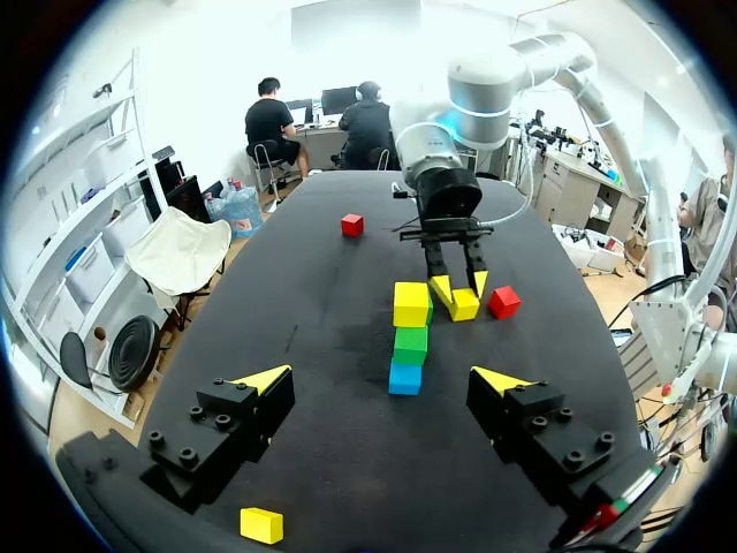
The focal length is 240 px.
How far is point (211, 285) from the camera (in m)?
1.291
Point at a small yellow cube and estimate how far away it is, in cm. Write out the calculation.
Location: (464, 308)
Opposite edges: (465, 288), (465, 319)
Apparent span = 319 - 288 = 31 px
Actual span ≈ 4.0 cm
Distance = focal length · actual span / apparent span = 240 · 4.0 / 31 = 31.0 cm
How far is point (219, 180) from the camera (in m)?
1.937
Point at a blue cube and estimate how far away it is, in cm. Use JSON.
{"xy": [405, 377], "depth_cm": 21.9}
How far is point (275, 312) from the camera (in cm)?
31.6
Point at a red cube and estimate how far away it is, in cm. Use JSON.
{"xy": [504, 302], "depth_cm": 28.5}
